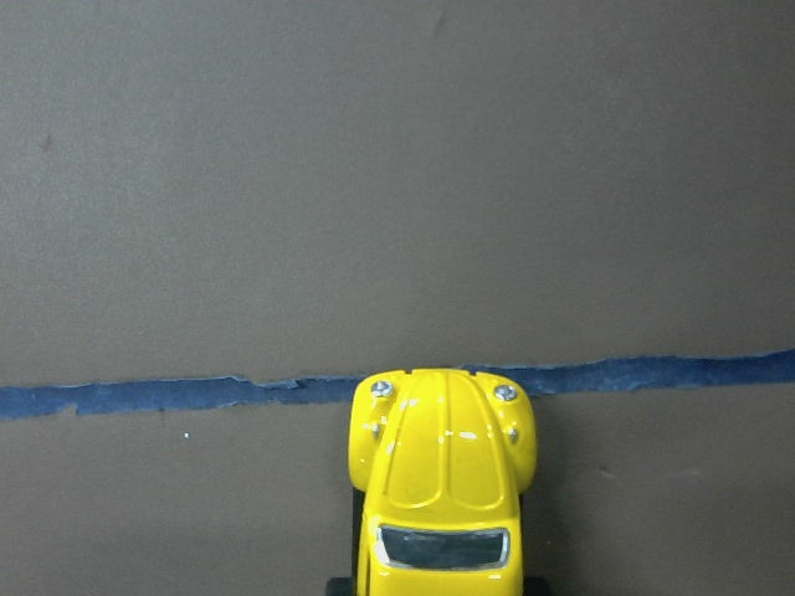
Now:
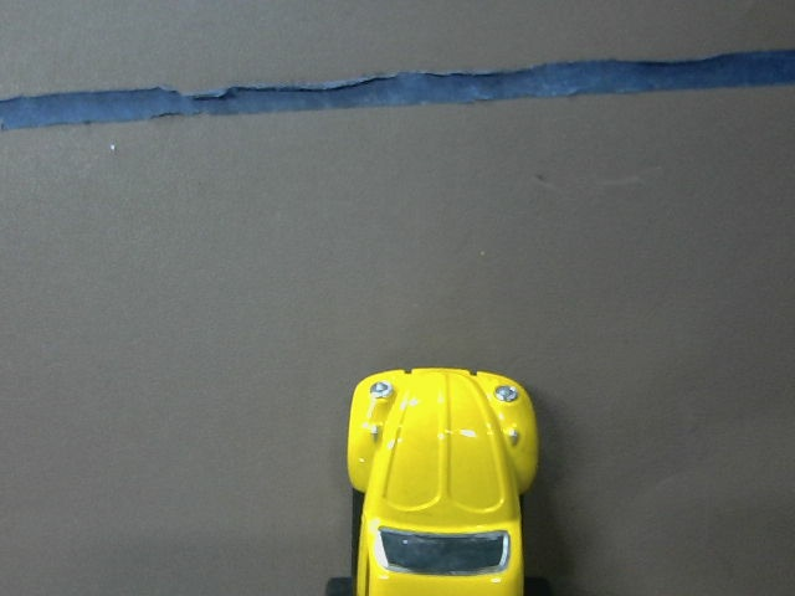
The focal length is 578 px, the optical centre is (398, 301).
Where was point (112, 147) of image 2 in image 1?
[185, 435]
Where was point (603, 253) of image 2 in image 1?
[665, 543]
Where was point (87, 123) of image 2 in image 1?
[161, 410]
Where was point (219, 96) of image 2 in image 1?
[290, 387]
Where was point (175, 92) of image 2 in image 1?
[248, 382]
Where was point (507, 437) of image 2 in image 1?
moved
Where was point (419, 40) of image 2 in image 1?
[484, 335]
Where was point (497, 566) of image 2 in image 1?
moved
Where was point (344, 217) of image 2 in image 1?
hidden
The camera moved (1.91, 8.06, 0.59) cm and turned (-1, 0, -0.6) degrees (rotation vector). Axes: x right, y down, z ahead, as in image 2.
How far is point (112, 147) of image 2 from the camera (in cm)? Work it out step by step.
In image 1: (185, 435)
Lens distortion: small
Corrected for the turn = (185, 435) rotated by (1, 0, 0.6) degrees = (184, 422)
Shift in y = 422 - 147 = 275 px
Pixels from centre = 422 - 301 = 121 px
Depth = (focal length × move down - pixels from centre × move ahead) / shift = (578 × 8.06 - 121 × 0.59) / 275 = (4658.68 - 71.39) / 275 = 4587.29 / 275 = 16.7 cm
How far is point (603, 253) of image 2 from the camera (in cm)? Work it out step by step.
In image 1: (665, 543)
Lens distortion: small
Corrected for the turn = (665, 543) rotated by (1, 0, 0.6) degrees = (661, 534)
Shift in y = 534 - 253 = 281 px
Pixels from centre = 534 - 301 = 233 px
Depth = (focal length × move down - pixels from centre × move ahead) / shift = (578 × 8.06 - 233 × 0.59) / 281 = (4658.68 - 137.47) / 281 = 4521.21 / 281 = 16.1 cm
